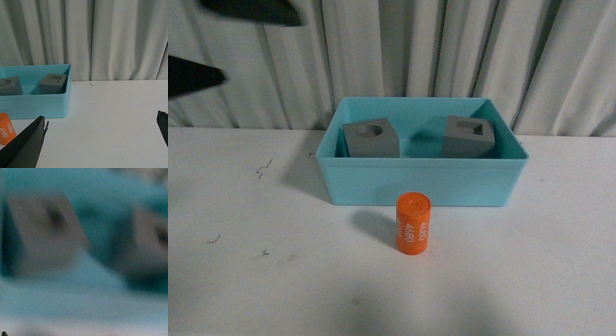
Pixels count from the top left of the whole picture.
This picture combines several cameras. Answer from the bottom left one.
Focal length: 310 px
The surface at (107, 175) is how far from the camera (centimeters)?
That's 51 centimeters.
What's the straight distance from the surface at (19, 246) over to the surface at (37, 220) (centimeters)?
Estimated: 5 centimeters.
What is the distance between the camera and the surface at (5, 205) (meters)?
About 0.43 meters.
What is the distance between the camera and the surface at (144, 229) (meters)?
The depth is 0.51 meters.
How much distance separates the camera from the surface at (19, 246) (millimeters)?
About 396 millimeters.
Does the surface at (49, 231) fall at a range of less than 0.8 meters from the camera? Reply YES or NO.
YES
